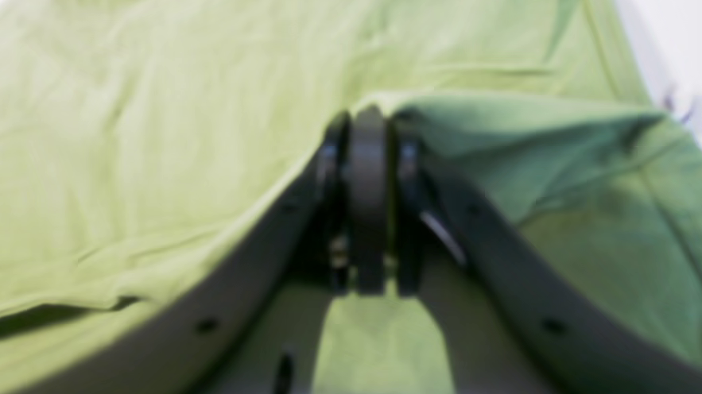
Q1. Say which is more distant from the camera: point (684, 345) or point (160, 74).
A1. point (160, 74)

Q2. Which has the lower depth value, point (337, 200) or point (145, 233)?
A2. point (337, 200)

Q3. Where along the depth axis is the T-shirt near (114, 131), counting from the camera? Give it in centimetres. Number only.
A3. 26.6

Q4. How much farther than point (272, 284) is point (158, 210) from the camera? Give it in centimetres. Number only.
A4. 18.1

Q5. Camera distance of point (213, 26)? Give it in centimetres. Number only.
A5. 23.4

